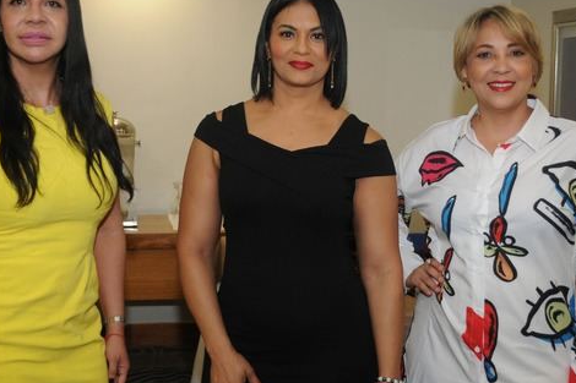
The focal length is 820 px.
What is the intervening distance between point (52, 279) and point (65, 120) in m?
0.36

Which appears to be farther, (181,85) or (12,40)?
(181,85)

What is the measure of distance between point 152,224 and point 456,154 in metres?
2.59

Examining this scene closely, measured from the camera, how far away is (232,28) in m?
4.67

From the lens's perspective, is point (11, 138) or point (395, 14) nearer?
point (11, 138)

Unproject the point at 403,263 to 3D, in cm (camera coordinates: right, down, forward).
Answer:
(30, 19, 217)

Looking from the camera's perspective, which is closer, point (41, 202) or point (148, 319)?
point (41, 202)

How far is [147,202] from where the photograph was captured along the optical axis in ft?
15.4

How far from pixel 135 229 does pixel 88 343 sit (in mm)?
2346

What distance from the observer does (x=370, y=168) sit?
185 centimetres

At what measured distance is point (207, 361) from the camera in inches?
74.5

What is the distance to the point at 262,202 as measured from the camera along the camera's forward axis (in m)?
1.80

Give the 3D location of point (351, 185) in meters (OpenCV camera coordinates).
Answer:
(0.14, -0.01, 1.85)

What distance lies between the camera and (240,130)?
1.87m

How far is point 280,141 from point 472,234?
0.50 meters

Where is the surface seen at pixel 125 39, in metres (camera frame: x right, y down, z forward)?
(-0.91, -0.85, 4.58)

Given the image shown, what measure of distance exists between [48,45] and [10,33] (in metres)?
0.08

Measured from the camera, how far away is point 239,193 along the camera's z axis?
181cm

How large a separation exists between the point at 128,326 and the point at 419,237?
7.52 ft

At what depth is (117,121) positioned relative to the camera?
4.30 metres

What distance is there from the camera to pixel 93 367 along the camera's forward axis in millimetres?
1834
